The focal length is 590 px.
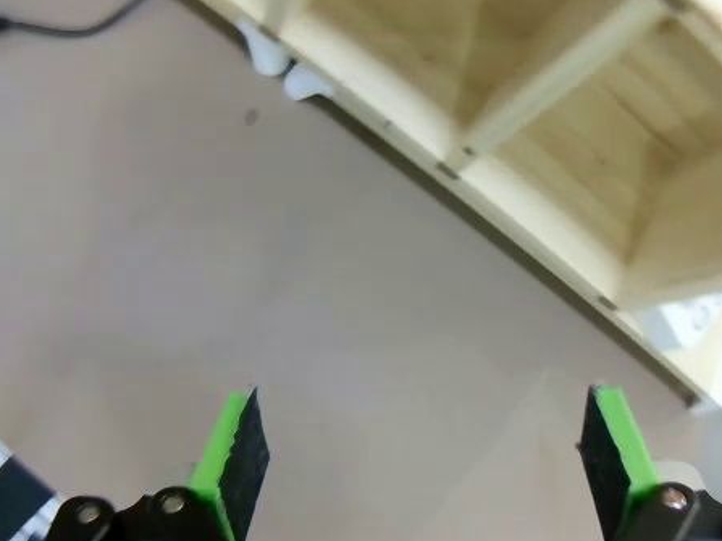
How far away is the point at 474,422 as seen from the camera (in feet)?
1.671

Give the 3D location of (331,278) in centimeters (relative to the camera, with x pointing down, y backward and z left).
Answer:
(0.7, -49.9, 2.5)

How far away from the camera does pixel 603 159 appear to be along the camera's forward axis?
517 millimetres

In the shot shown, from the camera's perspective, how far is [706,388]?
1.737 feet

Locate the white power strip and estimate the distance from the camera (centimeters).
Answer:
(692,322), 49.1 centimeters

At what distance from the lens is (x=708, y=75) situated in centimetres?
42.9

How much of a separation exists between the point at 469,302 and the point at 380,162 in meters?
0.152

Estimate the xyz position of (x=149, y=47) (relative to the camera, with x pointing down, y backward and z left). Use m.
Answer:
(-0.202, -0.489, 0.198)

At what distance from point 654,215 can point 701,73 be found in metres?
0.145

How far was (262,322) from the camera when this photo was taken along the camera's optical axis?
47.6 centimetres

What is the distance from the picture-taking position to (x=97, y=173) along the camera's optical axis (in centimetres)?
45.9

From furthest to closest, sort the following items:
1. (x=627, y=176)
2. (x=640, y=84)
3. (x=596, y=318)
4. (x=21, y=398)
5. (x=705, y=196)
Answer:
(x=596, y=318)
(x=627, y=176)
(x=640, y=84)
(x=705, y=196)
(x=21, y=398)

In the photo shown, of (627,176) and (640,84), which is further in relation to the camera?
(627,176)

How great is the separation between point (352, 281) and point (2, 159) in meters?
0.330

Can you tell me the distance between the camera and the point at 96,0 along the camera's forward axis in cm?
48.1

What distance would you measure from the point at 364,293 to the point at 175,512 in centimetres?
41.1

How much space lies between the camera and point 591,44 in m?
0.279

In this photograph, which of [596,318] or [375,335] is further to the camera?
[596,318]
